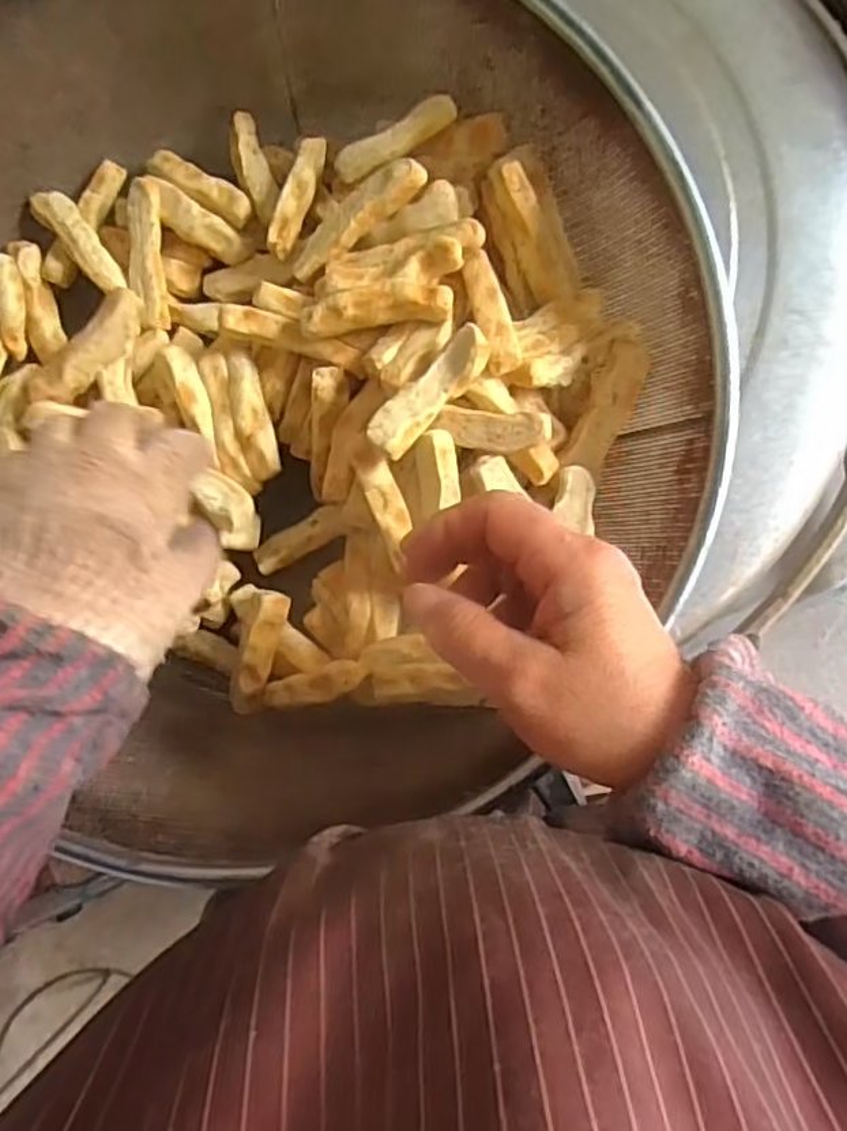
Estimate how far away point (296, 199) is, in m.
0.414
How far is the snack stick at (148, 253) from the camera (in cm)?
43.4
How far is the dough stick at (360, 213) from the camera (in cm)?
40.0
